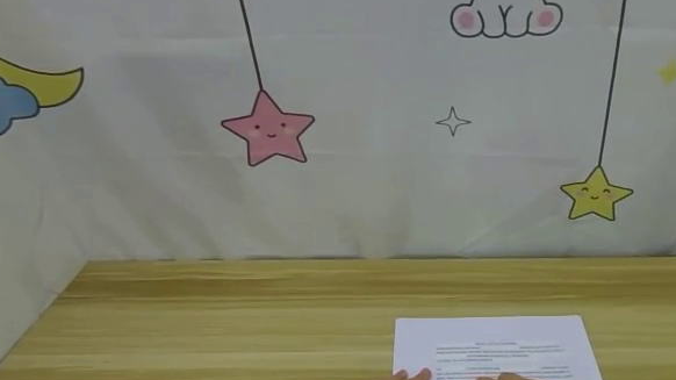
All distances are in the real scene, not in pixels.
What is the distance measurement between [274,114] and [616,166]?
1.371 ft

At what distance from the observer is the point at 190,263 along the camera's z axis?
806 millimetres

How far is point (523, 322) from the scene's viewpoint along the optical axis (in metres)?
0.621

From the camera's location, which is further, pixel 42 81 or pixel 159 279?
pixel 159 279

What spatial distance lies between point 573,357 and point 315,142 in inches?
15.91

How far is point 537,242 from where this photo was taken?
0.738 meters

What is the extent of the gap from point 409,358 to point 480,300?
0.126m

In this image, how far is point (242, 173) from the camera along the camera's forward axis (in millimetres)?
736

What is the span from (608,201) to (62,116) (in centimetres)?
66.2

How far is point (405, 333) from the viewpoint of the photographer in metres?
0.632

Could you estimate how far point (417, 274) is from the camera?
2.378 feet

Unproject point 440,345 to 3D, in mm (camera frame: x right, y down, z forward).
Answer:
(112, 190, 607)

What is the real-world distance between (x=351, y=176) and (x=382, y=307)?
185 mm

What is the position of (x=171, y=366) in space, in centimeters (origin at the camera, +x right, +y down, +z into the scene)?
(-17.7, 21.1, 63.6)

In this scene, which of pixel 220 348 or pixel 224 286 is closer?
pixel 220 348

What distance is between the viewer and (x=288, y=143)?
2.330ft

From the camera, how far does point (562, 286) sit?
0.667 meters

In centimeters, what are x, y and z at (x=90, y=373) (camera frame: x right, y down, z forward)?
(-25.8, 21.8, 64.1)

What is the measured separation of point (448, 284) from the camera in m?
0.696

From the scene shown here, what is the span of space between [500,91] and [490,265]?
0.252m
